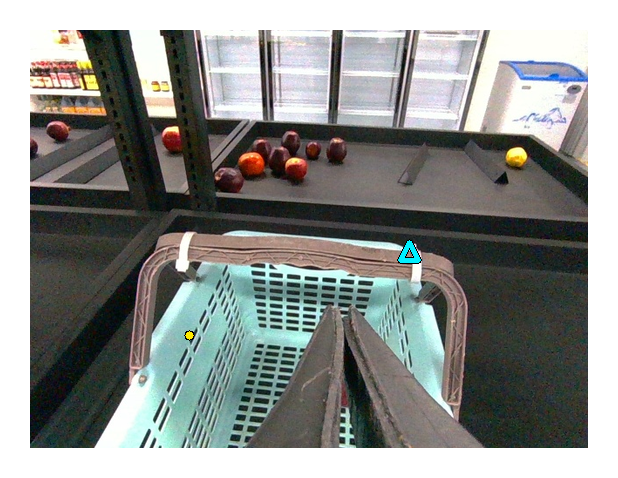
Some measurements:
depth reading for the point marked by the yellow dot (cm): 39.1
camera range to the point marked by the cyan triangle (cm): 29.9
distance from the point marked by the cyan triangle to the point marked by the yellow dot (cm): 25.8
